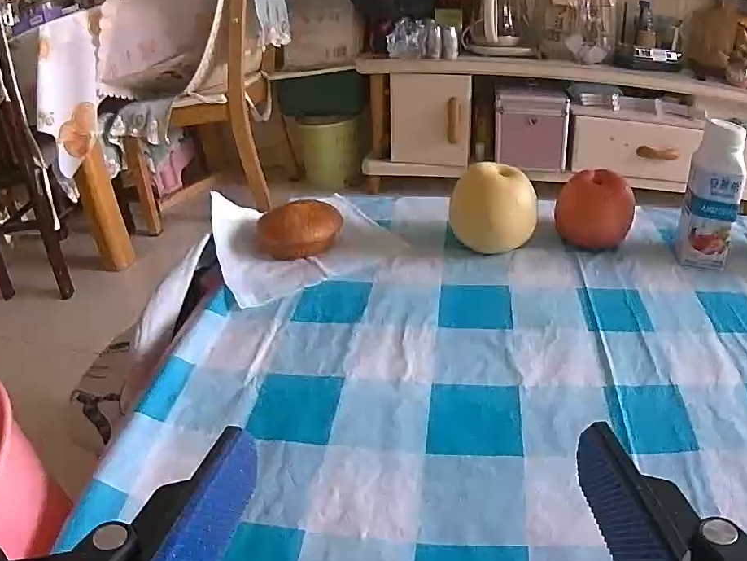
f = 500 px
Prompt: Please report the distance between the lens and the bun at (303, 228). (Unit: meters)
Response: 0.424 m.

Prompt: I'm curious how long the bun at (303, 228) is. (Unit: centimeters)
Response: 7.7 cm.

